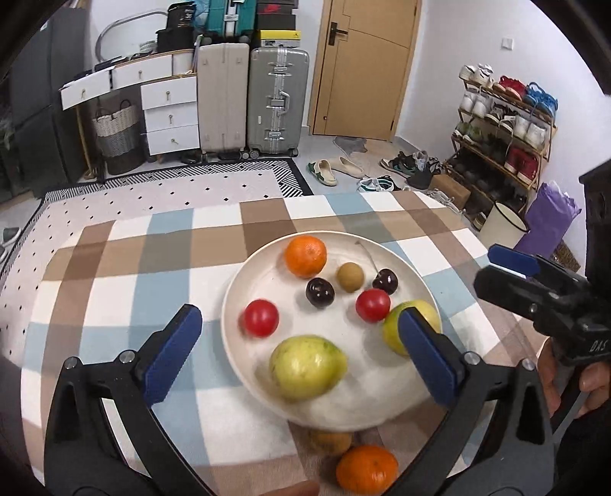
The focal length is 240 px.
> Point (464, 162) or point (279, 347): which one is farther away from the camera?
point (464, 162)
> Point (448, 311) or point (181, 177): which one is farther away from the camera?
point (181, 177)
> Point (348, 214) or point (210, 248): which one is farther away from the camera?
point (348, 214)
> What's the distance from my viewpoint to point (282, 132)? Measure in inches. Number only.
53.5
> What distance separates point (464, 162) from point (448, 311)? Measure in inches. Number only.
62.0
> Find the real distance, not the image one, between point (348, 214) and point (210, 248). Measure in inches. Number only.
7.6
